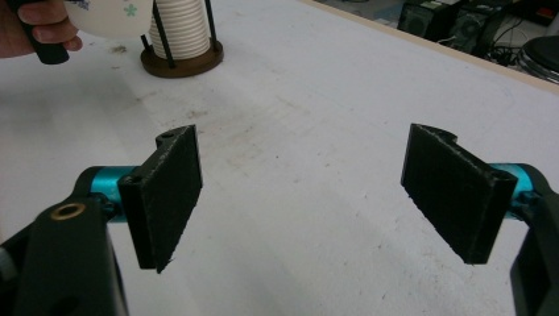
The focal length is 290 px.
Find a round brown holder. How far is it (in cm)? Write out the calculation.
Position in the image: (189, 67)
Edges: (143, 63), (222, 57)
Size in pixels = √((222 − 143)² + (63 − 57)²) = 79 px
Physical size ≈ 9.8 cm
Depth = focal length × physical size / size in pixels = 290 × 9.8 / 79 = 36.0 cm
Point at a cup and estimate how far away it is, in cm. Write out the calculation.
Position in the image: (111, 19)
Edges: (70, 19), (150, 19)
Size in pixels = 150 − 70 = 80 px
Physical size ≈ 5.5 cm
Depth = focal length × physical size / size in pixels = 290 × 5.5 / 80 = 19.9 cm
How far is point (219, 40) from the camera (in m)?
0.430
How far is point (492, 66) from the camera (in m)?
0.372
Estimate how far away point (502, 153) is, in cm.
25.9
